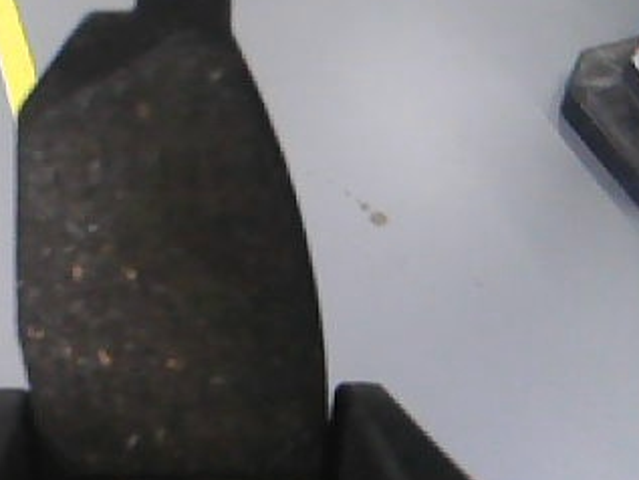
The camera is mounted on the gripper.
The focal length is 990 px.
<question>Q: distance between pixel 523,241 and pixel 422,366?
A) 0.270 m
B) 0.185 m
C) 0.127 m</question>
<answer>A</answer>
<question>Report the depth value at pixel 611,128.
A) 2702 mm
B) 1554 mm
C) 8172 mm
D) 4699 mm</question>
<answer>B</answer>
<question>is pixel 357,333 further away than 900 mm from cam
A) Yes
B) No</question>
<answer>A</answer>
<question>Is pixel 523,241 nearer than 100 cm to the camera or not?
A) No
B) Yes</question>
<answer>A</answer>
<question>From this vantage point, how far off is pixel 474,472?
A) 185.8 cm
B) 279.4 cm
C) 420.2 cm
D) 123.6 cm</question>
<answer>D</answer>
